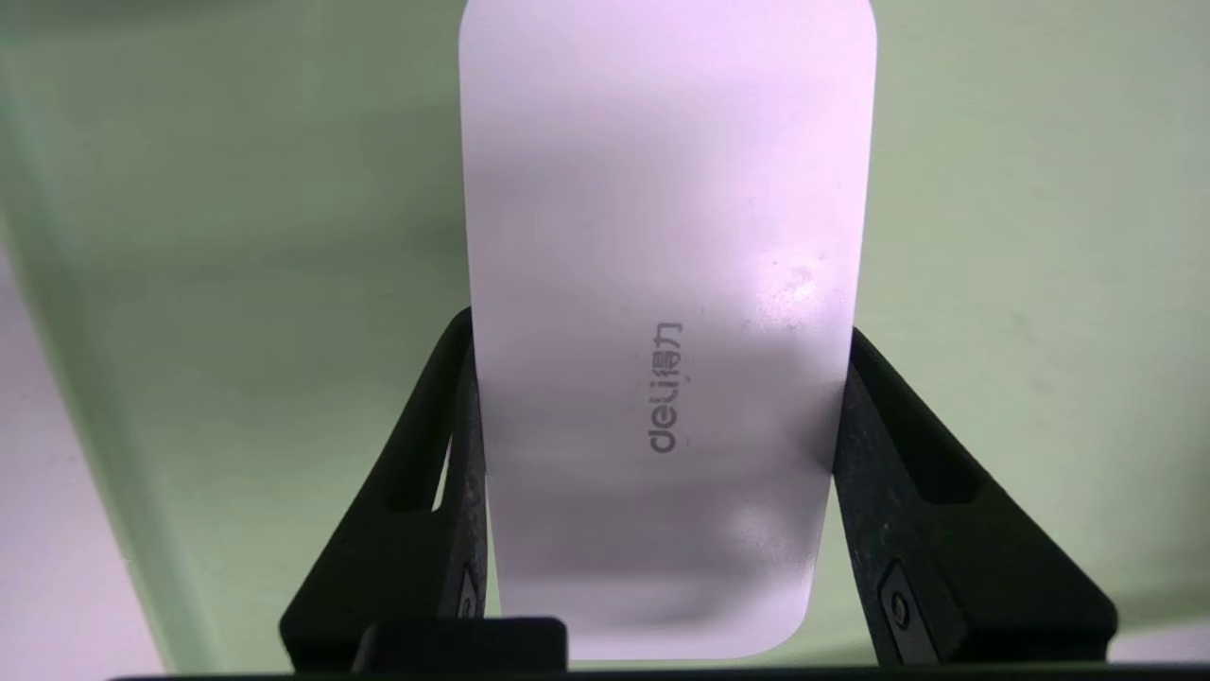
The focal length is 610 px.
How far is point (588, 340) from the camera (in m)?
0.105
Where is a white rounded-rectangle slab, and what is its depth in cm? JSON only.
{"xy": [665, 114], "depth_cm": 9.4}
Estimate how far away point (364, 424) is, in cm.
17.7
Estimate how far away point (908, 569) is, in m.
0.082
